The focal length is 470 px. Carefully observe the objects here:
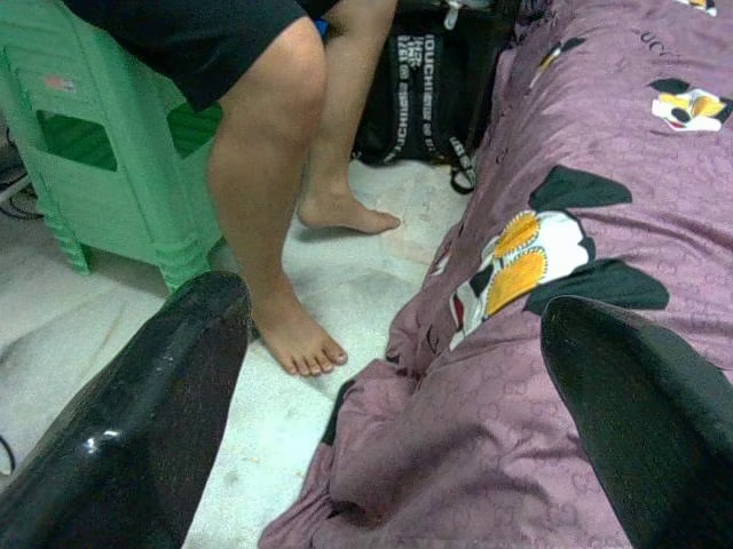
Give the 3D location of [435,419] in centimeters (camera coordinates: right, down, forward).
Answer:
(4.9, 10.8, 34.6)

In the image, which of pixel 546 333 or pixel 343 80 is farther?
pixel 343 80

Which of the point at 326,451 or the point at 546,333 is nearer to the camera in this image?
the point at 546,333

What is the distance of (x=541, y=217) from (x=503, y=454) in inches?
10.47

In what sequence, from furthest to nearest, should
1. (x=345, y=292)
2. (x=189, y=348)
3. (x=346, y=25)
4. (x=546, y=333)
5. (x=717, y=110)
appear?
1. (x=345, y=292)
2. (x=346, y=25)
3. (x=717, y=110)
4. (x=546, y=333)
5. (x=189, y=348)

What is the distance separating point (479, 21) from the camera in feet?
3.369

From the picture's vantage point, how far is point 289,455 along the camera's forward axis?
705 millimetres

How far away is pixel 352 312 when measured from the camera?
896mm

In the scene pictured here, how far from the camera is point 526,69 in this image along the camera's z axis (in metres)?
0.986

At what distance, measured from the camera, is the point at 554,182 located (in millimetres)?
496

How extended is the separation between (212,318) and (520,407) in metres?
0.254

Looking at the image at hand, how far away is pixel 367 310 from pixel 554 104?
1.579 ft

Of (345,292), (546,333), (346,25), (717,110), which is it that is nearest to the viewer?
(546,333)

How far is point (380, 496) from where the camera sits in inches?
17.13

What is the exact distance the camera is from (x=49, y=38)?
0.619 meters

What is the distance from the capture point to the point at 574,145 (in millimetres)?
540

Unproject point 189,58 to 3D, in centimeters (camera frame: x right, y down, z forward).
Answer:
(-19.9, -23.8, 50.4)

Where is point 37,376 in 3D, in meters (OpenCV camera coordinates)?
(-0.574, 0.174, 0.790)

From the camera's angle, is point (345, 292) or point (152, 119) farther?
point (345, 292)

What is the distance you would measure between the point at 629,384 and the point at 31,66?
86.2cm

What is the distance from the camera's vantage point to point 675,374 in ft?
0.212

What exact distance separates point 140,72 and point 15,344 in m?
0.563

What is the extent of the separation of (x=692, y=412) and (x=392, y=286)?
884 millimetres
